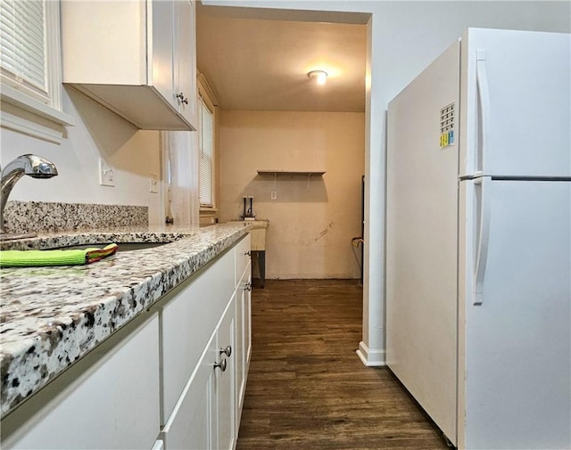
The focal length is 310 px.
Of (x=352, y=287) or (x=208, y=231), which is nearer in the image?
(x=208, y=231)

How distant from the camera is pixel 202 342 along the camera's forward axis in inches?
26.3

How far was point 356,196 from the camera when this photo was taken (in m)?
4.61

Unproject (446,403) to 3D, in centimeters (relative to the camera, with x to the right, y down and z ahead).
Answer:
(66, 73, 126)

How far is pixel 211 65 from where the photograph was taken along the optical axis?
3.13m

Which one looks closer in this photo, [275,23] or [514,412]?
[514,412]

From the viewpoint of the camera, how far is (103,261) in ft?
1.71

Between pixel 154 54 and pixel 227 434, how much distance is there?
4.57 ft

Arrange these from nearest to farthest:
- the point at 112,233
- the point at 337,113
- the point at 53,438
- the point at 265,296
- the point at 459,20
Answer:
the point at 53,438 < the point at 112,233 < the point at 459,20 < the point at 265,296 < the point at 337,113

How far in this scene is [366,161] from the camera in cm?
207

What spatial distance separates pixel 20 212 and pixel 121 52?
0.67 metres

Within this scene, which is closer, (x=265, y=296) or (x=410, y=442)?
(x=410, y=442)

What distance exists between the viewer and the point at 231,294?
1.10 m

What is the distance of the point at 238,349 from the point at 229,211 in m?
3.37

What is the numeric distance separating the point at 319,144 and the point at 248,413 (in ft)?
12.4

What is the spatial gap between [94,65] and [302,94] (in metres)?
3.03

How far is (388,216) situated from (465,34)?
39.5 inches

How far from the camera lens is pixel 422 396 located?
145 centimetres

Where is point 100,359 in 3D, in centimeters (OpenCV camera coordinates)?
(-18, 13, 29)

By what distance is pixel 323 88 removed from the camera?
369 centimetres

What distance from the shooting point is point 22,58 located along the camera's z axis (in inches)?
38.5

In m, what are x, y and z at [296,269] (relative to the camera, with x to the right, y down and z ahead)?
(0.17, 0.66, 4.55)

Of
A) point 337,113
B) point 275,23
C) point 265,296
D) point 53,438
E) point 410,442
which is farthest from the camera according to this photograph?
point 337,113
